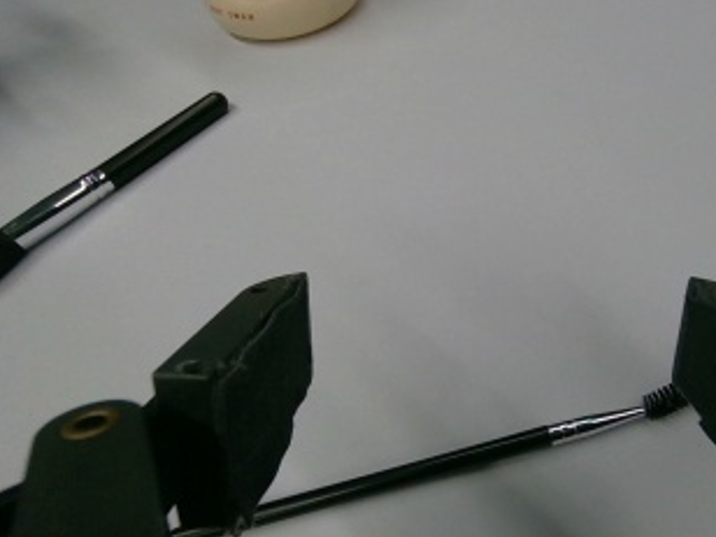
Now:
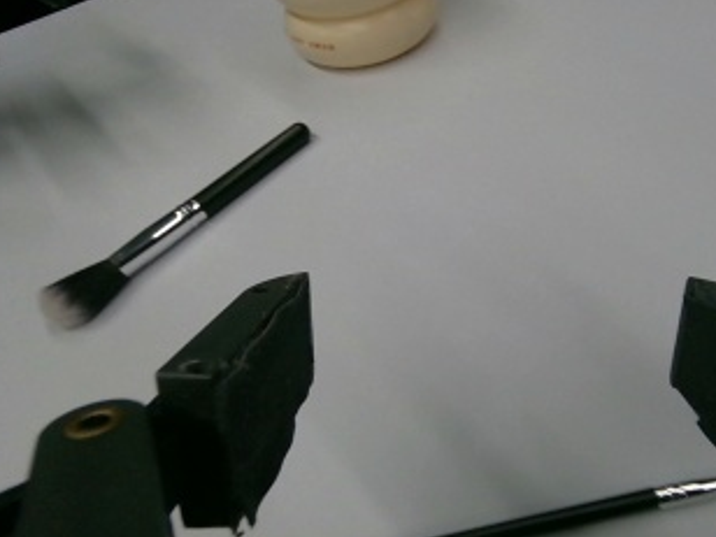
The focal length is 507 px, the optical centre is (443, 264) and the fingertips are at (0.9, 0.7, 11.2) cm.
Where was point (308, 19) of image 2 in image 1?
out of view
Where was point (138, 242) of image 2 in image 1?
[36, 212]
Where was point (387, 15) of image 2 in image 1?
out of view
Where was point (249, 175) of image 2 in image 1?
[162, 145]
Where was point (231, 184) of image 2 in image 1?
[141, 154]
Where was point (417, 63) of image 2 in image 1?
[344, 36]
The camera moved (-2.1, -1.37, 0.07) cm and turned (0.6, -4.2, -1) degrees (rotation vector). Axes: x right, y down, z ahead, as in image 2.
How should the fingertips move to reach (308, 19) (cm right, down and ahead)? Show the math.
Match in image 1: out of view, so can't triangulate
Depth by eye ≈ 30.7 cm
Right of the camera = (x - centre x) · depth / focal length = (308 - 443) · 30.7 / 507 = -8.2 cm
Down from the camera = (y - centre y) · depth / focal length = (19 - 264) · 30.7 / 507 = -14.8 cm
From the fingertips = (right, down, depth) - fingertips = (-8.2, -14.8, 30.7) - (0.9, 0.7, 11.2) = (-9.1, -15.5, 19.5) cm
Would closing now pinch that exact spot? no
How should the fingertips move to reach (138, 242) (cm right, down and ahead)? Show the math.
Match in image 1: (36, 212)
Lens distortion: small
With the camera's turn undone = (36, 212) rotated by (-0.6, 4.2, 1) degrees = (95, 214)
Parallax in x = 95 - 138 = -43 px
Pixels from centre = 95 - 443 = -348 px
Depth = (focal length · move right - pixels from centre · move ahead) / parallax = (507 · (-2.1) - (-348) · 0.07) / (-43) = (-1064.7 - (-24.36)) / (-43) = -1040.34 / (-43) = 24.2 cm
Right of the camera ≈ -14.7 cm
Down from the camera ≈ -1.0 cm
From the fingertips = (right, down, depth) - fingertips = (-14.7, -1.0, 24.2) - (0.9, 0.7, 11.2) = (-15.6, -1.7, 13.0) cm
Would closing now pinch that exact spot? no
